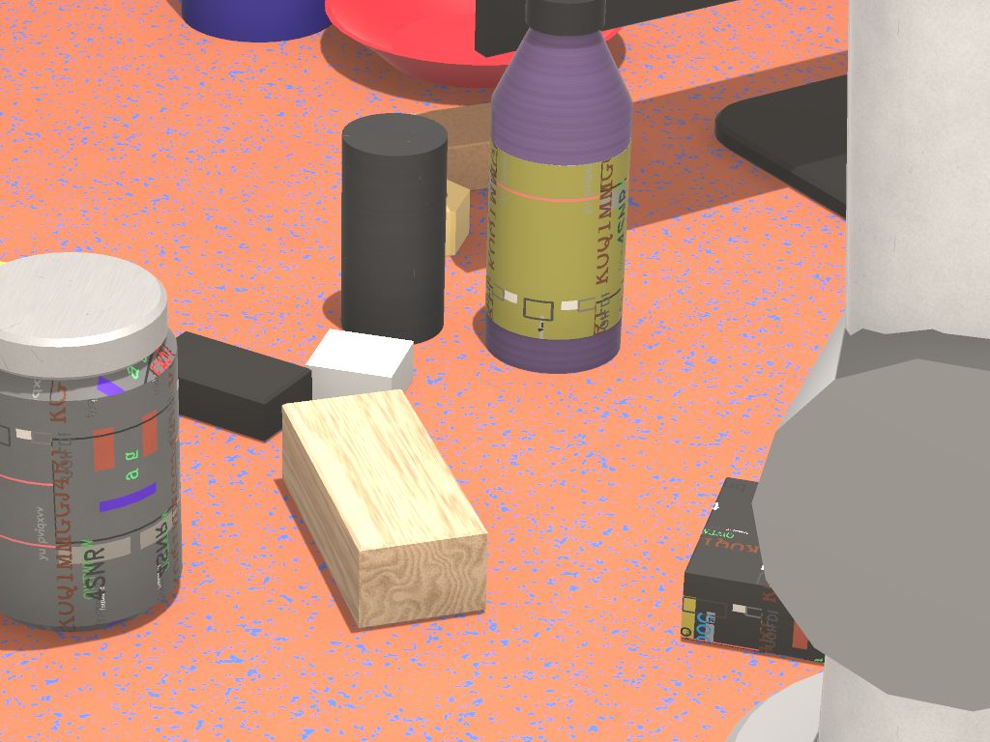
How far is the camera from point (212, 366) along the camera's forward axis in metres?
1.20

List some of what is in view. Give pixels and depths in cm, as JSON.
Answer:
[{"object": "bottle", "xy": [558, 195], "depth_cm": 120.1}]

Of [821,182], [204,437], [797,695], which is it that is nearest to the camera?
[797,695]

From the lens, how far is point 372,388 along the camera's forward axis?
120.0cm

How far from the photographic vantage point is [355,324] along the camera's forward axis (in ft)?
4.12

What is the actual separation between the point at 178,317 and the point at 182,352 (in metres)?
0.07

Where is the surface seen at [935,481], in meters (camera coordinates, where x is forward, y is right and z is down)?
(0.835, 0.115, 0.029)

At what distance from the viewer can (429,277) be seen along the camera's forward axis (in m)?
1.25

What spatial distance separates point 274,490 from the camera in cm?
115.3

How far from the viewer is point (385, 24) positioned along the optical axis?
1530 millimetres

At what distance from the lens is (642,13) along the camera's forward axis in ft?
4.21

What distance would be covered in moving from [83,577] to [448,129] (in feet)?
1.29

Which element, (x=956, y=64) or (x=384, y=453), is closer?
(x=956, y=64)

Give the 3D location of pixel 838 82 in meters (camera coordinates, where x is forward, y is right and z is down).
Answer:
(1.475, 0.159, -0.133)

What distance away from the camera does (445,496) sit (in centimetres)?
108.8

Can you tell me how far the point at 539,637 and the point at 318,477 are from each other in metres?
0.10

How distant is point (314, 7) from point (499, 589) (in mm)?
508

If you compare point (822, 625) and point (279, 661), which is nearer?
point (822, 625)
